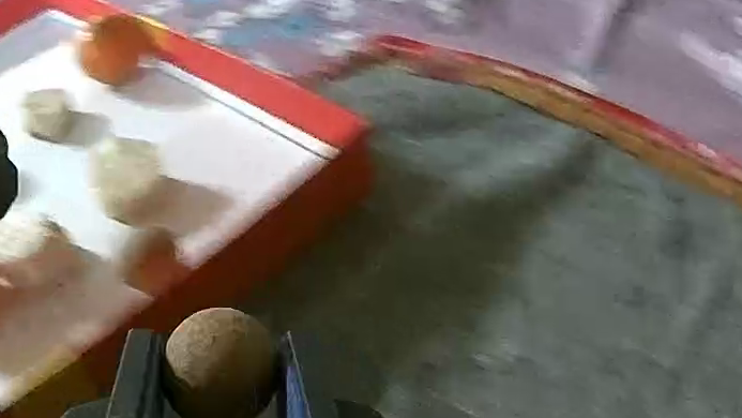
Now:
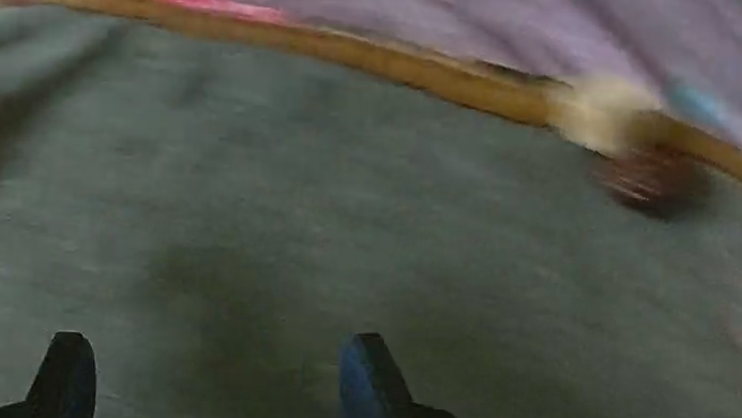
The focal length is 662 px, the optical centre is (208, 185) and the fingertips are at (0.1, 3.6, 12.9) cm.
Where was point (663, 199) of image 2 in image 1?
out of view
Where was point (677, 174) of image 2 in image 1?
out of view
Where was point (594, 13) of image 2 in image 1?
out of view
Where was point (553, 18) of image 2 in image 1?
out of view
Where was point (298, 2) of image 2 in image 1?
[739, 150]
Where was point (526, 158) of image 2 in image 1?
out of view
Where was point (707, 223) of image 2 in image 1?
out of view
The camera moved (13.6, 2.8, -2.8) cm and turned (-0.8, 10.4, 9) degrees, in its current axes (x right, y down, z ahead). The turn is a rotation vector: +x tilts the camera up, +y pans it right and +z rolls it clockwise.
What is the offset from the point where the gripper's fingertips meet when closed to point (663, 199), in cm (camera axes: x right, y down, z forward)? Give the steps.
Same point in image 1: out of view, so can't triangulate
Depth by eye ≈ 16.6 cm
Right of the camera ≈ 13.8 cm
Down from the camera ≈ 0.4 cm
Offset = (right, down, depth) - fingertips = (13.8, 0.4, 16.6) - (0.1, 3.6, 12.9) = (13.7, -3.2, 3.7) cm
Between the fingers? no
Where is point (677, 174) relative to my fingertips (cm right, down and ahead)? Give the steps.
Same point in image 1: out of view, so can't triangulate
Depth by eye ≈ 16.1 cm
Right of the camera ≈ 14.0 cm
Down from the camera ≈ -0.3 cm
Offset = (right, down, depth) - fingertips = (14.0, -0.3, 16.1) - (0.1, 3.6, 12.9) = (13.9, -3.9, 3.2) cm
Between the fingers? no
